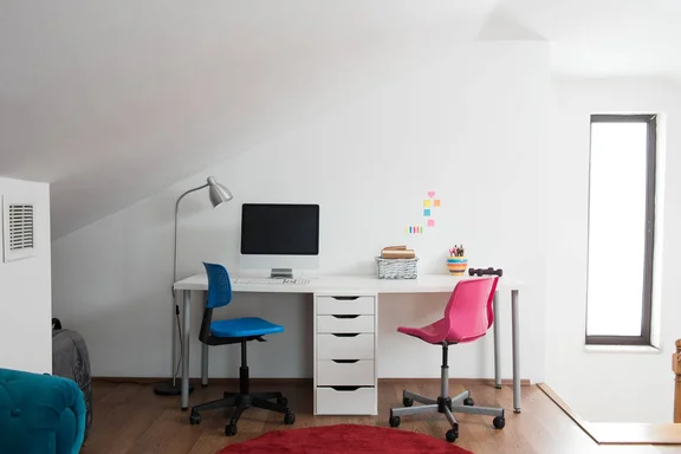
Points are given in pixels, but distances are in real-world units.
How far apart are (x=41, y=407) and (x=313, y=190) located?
2.96m

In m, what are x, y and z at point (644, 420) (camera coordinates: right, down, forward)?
(2.22, 1.41, 5.10)

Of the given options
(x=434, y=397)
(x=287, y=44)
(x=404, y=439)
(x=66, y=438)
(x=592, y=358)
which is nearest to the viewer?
(x=66, y=438)

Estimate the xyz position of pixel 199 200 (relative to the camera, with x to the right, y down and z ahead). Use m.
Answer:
(-0.93, -0.17, 4.57)

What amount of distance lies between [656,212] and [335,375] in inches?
112

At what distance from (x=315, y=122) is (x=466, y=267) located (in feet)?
4.47

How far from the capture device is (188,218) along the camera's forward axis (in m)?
4.58

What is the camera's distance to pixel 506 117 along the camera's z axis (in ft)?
15.0

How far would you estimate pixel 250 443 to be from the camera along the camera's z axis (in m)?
3.39

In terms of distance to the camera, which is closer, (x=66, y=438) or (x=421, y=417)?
(x=66, y=438)

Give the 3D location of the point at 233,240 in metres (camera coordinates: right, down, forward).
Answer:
(-0.70, 0.09, 4.59)

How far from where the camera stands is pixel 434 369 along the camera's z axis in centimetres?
460

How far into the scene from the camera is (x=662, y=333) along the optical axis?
509cm

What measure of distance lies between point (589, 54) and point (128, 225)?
3197 mm

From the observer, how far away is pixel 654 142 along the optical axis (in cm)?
518

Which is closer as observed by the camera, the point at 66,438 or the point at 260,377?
the point at 66,438

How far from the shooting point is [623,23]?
4.00 metres

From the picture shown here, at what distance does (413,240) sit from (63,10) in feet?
10.8

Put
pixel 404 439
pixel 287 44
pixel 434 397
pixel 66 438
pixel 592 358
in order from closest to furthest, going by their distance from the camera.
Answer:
pixel 66 438
pixel 287 44
pixel 404 439
pixel 434 397
pixel 592 358

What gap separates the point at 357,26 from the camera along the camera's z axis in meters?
3.10

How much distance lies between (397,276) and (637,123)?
2312 millimetres

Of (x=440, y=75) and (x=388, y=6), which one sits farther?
(x=440, y=75)

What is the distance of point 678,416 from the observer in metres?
4.31
